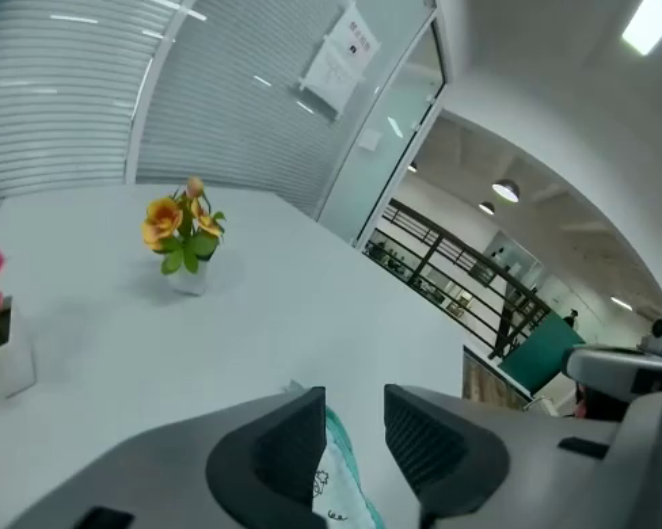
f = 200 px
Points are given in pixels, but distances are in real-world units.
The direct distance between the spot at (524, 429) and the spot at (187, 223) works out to 30.8 cm.
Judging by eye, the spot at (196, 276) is 26.0 cm from the camera.
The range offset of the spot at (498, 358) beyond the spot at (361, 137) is 56.8 cm.
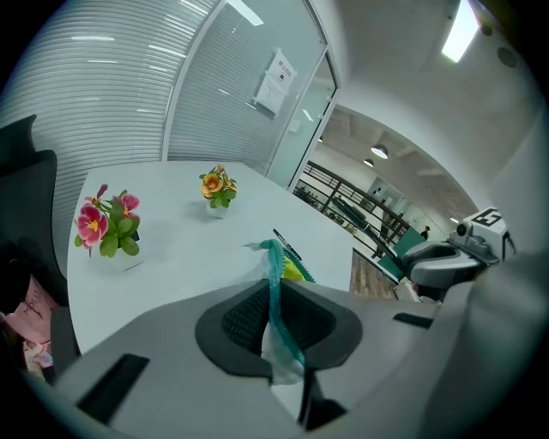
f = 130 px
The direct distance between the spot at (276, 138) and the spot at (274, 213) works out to 106.7 cm.
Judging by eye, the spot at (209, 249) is 28.5 cm from the camera.
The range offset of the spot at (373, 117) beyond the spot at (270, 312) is 132.0 cm.
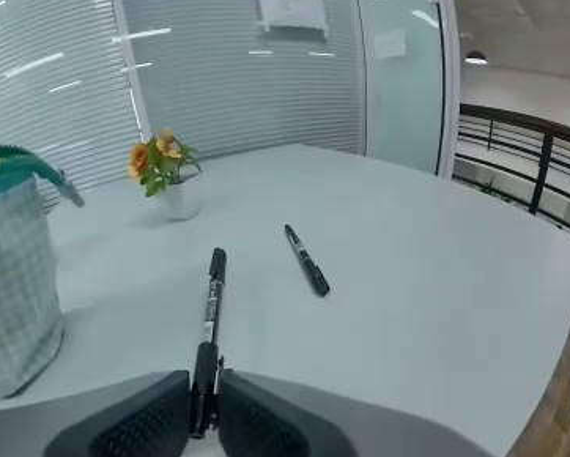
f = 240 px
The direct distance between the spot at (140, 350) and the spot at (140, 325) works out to 3.0 cm.
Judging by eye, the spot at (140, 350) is 15.3 cm from the camera.
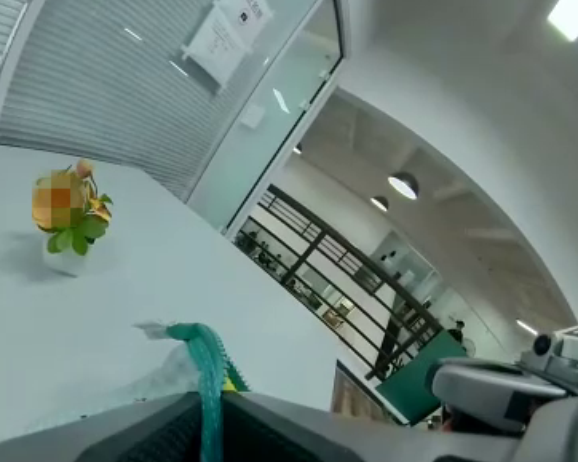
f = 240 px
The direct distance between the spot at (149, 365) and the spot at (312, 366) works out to 36.1 cm.
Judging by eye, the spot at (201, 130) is 115.2 cm from the camera.
